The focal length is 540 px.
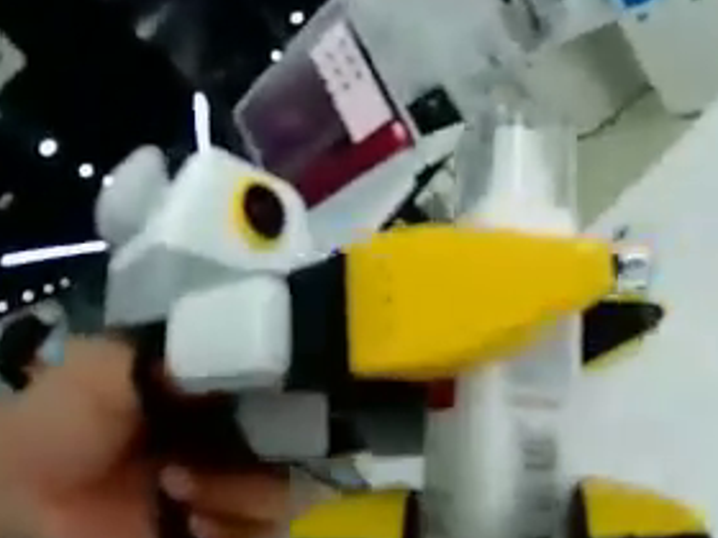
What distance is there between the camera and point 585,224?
2418 millimetres

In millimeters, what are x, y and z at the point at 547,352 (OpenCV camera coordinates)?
(36, 17, 99)

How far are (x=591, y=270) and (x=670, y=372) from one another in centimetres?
32.9

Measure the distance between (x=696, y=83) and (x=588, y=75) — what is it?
3.633 ft

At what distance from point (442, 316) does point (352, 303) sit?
0.018 meters

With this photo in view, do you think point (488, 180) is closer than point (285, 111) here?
Yes

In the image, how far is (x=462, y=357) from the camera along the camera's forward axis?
8.9 centimetres

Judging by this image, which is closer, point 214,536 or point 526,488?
point 526,488

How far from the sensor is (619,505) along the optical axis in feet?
0.290

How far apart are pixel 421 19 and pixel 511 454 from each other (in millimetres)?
4802

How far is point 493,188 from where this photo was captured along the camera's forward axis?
0.361 ft

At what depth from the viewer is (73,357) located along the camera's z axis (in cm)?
15.9

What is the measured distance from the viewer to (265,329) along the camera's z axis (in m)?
0.110

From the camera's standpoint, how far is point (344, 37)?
0.643 metres

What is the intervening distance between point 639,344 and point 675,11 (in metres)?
2.645

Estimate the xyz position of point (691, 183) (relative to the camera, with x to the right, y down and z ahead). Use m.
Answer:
(0.389, -0.103, 0.544)

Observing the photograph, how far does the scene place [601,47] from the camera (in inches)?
132.25

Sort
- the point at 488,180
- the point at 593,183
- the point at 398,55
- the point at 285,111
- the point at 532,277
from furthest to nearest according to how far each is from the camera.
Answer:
the point at 398,55 → the point at 593,183 → the point at 285,111 → the point at 488,180 → the point at 532,277

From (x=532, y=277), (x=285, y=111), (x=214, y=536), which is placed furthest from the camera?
(x=285, y=111)

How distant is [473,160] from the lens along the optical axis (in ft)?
0.388

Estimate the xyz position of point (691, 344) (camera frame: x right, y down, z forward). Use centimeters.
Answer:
(24.7, 6.1, 34.7)

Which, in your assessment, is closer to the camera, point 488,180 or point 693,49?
point 488,180

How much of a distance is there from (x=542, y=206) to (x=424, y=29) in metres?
4.737
